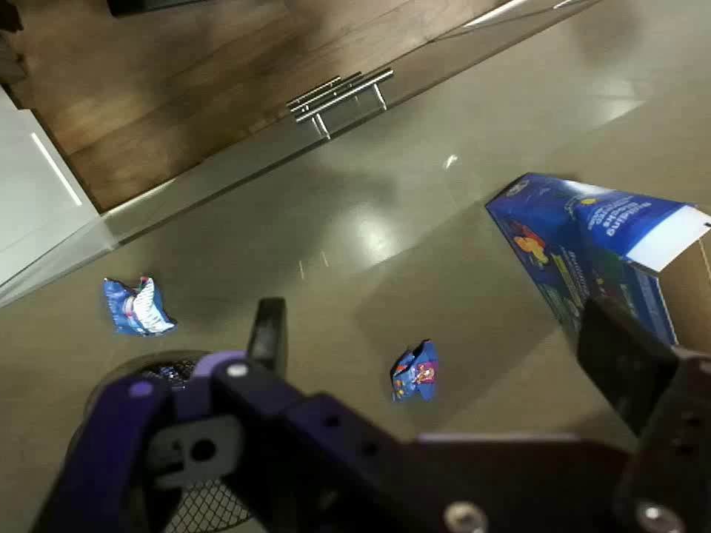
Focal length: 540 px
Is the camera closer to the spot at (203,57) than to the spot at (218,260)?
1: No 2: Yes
1: No
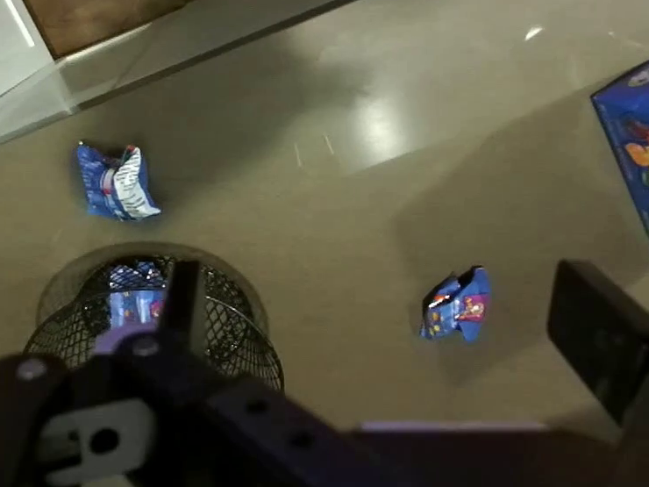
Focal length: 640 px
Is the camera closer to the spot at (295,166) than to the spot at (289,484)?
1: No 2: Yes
1: No
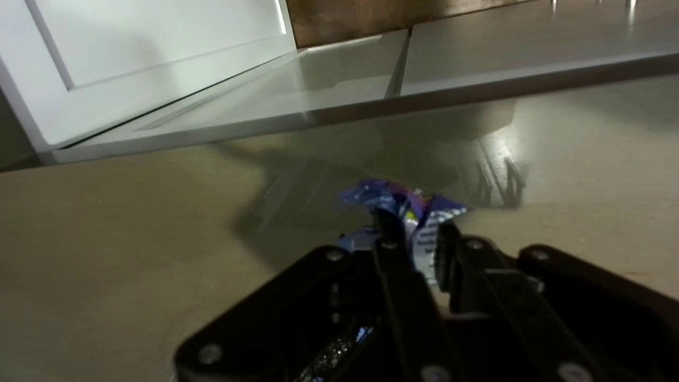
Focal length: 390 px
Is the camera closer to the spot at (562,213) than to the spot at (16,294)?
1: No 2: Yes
2: Yes
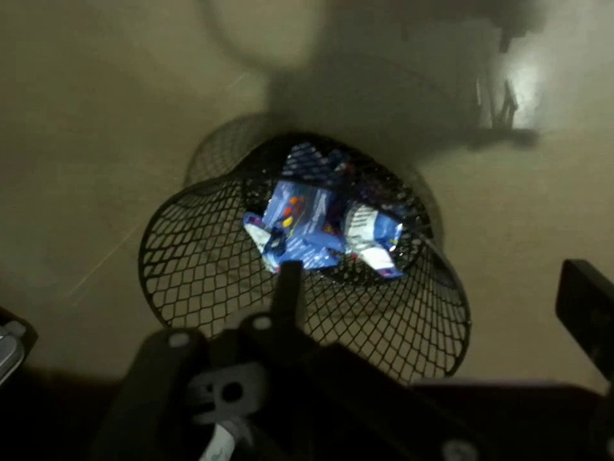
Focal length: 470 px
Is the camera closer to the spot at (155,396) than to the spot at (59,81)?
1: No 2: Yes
2: Yes
